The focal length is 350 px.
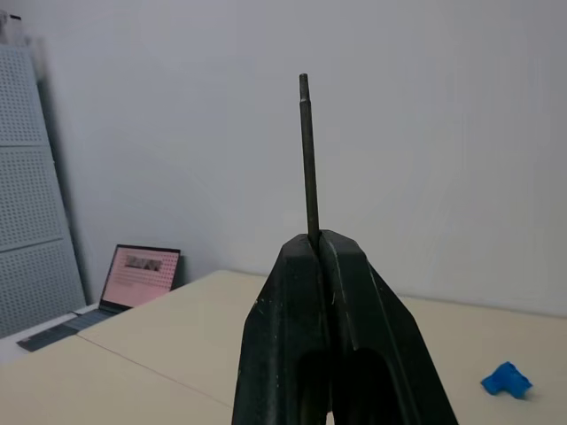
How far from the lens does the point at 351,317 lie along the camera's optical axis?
6.2 centimetres

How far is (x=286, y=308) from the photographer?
6.4cm

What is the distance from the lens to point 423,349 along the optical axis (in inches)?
2.42

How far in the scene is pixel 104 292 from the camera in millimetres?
1173

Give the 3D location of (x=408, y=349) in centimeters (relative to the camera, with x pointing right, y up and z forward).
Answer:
(2.3, -2.3, 6.0)

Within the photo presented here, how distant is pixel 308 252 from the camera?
0.258 ft

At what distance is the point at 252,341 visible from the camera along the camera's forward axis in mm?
63

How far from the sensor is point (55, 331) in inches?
39.55

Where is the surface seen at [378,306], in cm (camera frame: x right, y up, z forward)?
(1.9, -1.7, 6.5)

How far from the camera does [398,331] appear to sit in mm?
62

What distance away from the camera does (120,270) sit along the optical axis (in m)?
1.167

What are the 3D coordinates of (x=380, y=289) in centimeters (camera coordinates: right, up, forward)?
(2.0, -1.5, 6.9)
